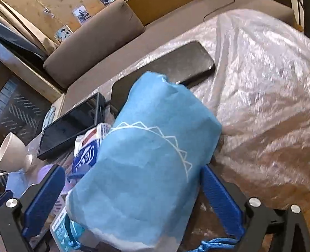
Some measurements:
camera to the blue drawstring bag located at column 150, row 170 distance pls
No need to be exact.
0.09 metres
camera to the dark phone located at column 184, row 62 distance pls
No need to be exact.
0.20 metres
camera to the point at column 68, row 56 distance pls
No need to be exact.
1.21 metres
